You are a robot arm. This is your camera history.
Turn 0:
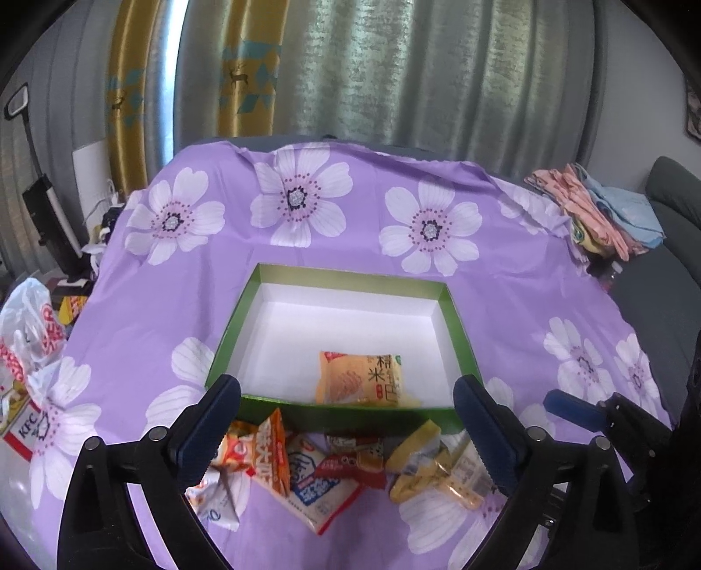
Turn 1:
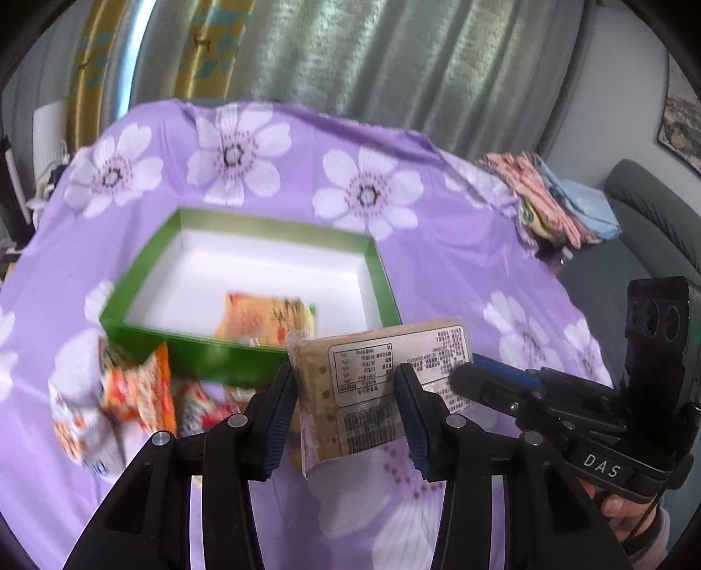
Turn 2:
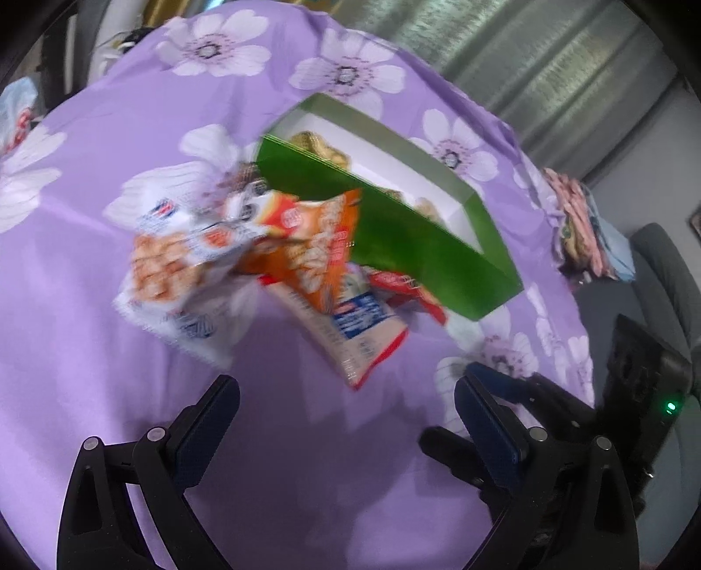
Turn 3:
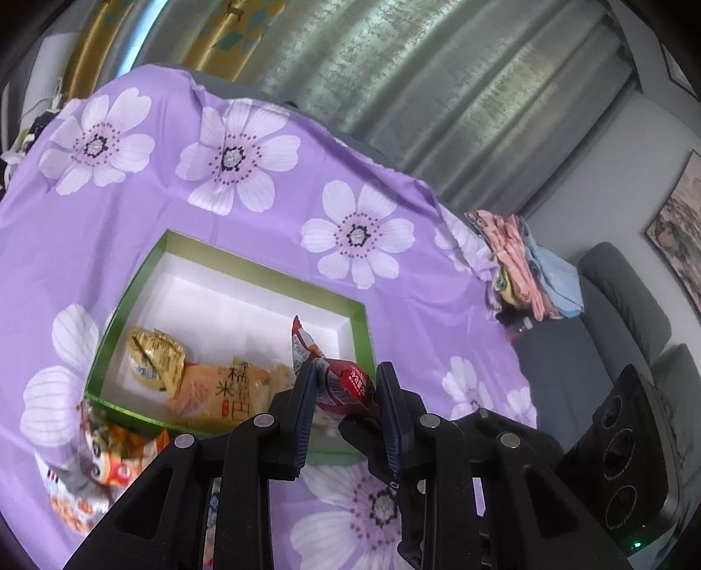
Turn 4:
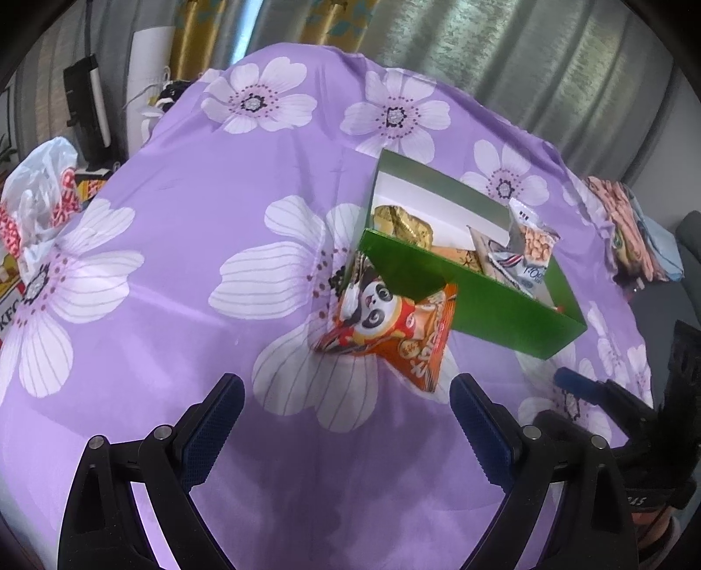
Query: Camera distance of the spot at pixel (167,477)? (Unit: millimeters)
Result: 47 mm
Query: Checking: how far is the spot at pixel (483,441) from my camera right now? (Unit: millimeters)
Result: 75 mm
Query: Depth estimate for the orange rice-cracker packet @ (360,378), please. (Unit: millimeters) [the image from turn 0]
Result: 262 mm
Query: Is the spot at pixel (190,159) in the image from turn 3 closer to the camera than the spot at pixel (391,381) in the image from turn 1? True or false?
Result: false
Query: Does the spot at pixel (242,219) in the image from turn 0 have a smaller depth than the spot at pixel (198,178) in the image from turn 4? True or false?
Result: false
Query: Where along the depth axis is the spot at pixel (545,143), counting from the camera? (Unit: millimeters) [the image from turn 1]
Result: 950 mm
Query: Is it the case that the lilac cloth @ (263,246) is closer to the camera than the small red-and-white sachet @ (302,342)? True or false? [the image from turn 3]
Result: false
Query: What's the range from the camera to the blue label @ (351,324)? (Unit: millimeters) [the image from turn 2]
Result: 175 mm
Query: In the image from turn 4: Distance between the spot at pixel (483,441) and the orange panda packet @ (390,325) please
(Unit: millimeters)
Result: 99 mm
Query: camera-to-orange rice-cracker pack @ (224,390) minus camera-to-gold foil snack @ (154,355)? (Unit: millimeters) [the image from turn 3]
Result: 30 mm
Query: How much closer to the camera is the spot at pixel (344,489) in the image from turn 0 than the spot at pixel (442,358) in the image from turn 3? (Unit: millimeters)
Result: 313 mm
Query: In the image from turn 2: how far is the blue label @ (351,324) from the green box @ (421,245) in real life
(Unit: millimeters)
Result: 87 mm
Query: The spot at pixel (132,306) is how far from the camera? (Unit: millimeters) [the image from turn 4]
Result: 152 mm
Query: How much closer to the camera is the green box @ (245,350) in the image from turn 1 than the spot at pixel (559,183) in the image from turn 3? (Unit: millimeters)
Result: 863 mm
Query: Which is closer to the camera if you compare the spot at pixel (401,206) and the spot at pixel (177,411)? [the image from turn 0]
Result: the spot at pixel (177,411)
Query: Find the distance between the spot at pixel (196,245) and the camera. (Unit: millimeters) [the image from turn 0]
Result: 483 mm
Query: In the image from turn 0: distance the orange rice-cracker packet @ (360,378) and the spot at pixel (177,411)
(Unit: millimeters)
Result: 213 mm
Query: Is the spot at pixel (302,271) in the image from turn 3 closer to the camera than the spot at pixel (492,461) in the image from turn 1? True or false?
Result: false
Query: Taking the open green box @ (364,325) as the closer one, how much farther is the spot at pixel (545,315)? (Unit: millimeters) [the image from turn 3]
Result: 357 mm
